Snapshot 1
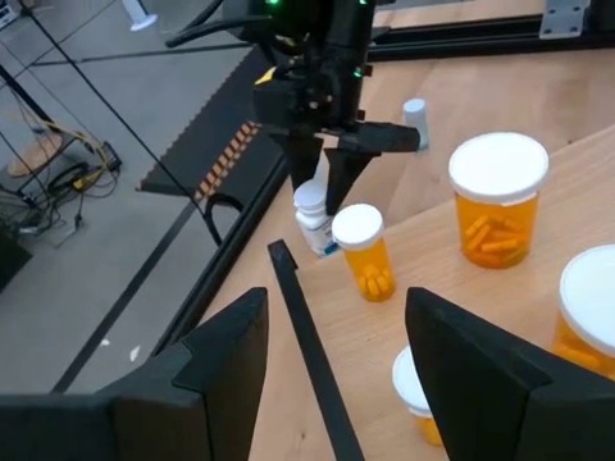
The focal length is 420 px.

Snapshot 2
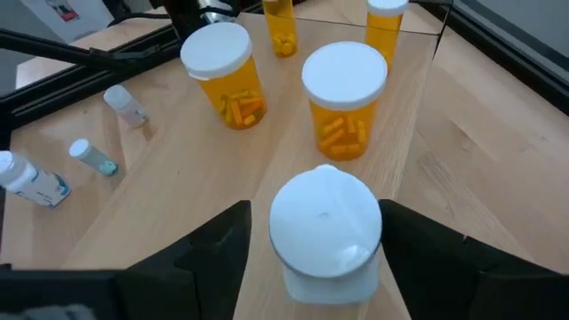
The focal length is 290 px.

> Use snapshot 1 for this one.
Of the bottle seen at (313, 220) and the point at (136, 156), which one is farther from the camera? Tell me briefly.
The point at (136, 156) is the farther one.
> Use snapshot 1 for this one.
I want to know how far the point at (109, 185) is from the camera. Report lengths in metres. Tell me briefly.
Roughly 2.48 m.
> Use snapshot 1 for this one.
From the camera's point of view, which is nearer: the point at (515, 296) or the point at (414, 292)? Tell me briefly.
The point at (414, 292) is nearer the lens.
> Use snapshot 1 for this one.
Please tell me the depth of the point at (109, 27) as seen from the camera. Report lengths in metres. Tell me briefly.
Its depth is about 4.57 m.
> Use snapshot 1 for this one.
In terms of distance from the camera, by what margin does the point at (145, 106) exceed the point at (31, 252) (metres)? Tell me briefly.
Around 0.72 m deeper.
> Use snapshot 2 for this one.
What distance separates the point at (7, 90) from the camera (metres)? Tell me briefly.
0.52 m, roughly.
